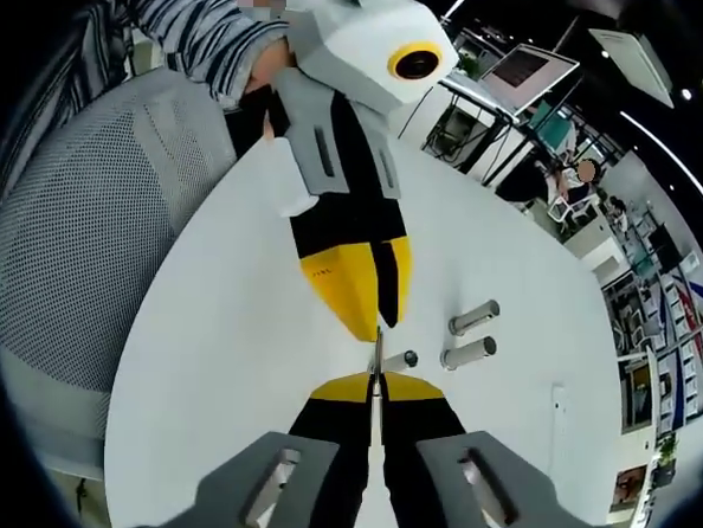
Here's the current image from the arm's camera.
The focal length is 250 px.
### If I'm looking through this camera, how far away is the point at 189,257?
around 8.3 in

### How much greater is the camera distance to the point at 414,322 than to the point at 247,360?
around 3.0 in

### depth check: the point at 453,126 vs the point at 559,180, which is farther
the point at 453,126

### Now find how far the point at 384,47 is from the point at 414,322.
around 9.8 in

